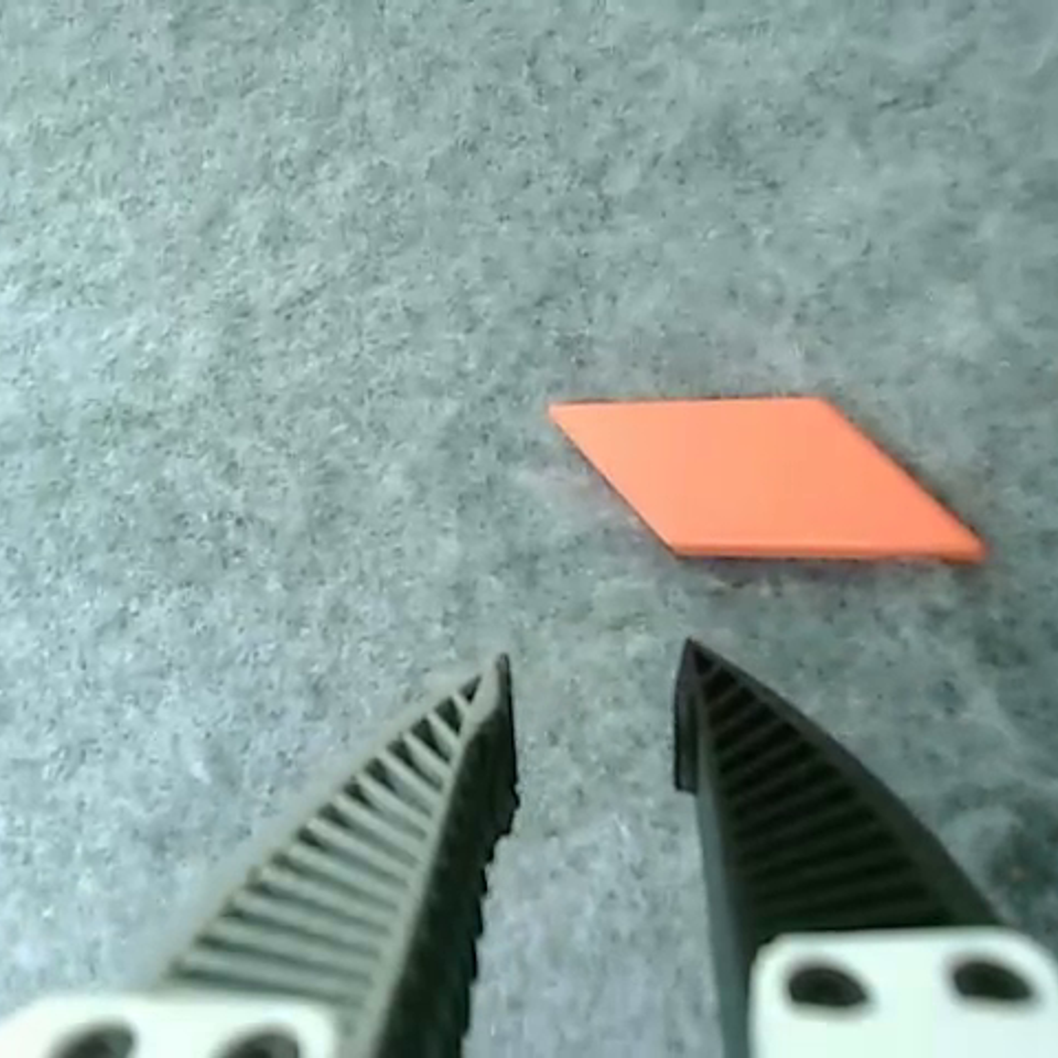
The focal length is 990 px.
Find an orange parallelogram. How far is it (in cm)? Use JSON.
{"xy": [768, 477], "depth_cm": 15.1}
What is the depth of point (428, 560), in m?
0.175
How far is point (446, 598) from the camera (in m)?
0.172
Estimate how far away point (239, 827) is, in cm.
17.4
